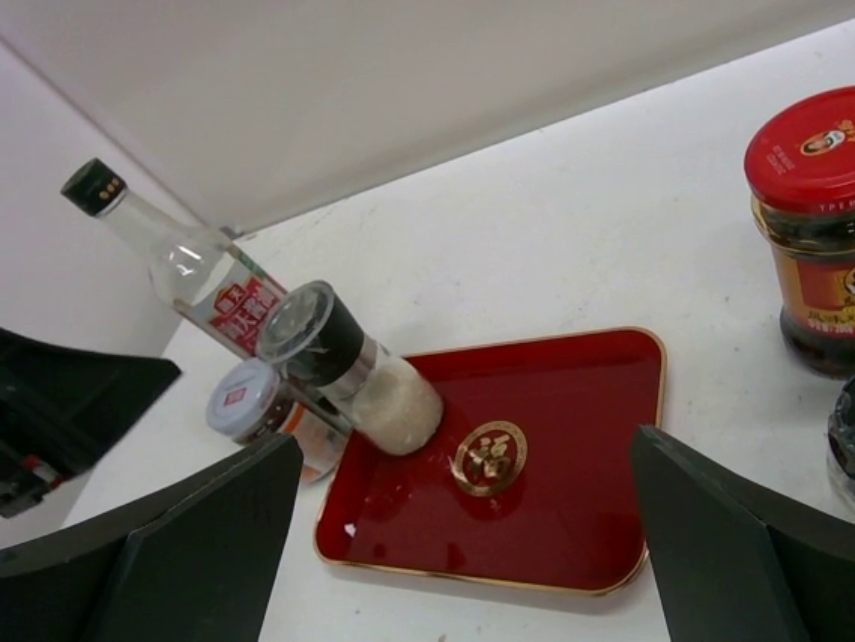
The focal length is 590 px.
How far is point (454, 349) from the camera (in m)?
0.453
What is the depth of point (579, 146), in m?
0.554
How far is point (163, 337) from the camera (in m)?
0.841
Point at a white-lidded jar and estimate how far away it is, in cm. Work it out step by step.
Location: (251, 405)
Opposite edges: (218, 383), (340, 455)
Apparent span = sqrt((340 - 218)^2 + (455 - 383)^2) = 142 px
Physical span ≈ 10.6 cm
Depth = focal length * physical span / apparent span = 590 * 10.6 / 142 = 44.0 cm
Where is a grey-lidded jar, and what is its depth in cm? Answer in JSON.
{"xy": [311, 339], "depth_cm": 34.4}
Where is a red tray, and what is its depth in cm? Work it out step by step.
Location: (549, 409)
Opposite edges: (476, 580), (501, 345)
Apparent span = sqrt((501 - 476)^2 + (580 - 345)^2) = 236 px
Physical span ≈ 16.4 cm
Depth = focal length * physical span / apparent span = 590 * 16.4 / 236 = 41.0 cm
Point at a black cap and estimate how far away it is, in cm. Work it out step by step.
Location: (95, 187)
Opposite edges: (78, 206), (110, 168)
Apparent span = sqrt((110 - 78)^2 + (206 - 168)^2) = 50 px
Physical span ≈ 3.0 cm
Depth = focal length * physical span / apparent span = 590 * 3.0 / 50 = 35.4 cm
